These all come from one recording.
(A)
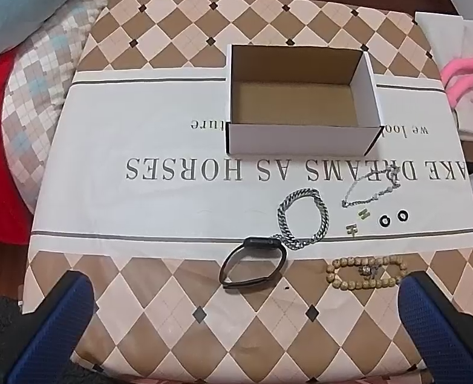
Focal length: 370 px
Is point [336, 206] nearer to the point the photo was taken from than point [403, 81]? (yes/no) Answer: Yes
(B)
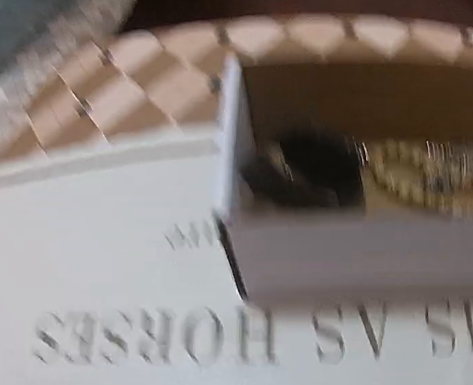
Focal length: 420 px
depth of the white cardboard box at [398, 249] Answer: 170 mm
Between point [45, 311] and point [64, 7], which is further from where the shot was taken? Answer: Point [64, 7]
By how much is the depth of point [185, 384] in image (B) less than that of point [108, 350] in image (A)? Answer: 169 mm
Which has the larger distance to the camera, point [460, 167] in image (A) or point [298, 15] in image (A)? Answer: Point [298, 15] in image (A)
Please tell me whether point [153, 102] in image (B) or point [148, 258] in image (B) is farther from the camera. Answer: Point [153, 102] in image (B)
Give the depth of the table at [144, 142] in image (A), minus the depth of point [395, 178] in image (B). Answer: 207 mm
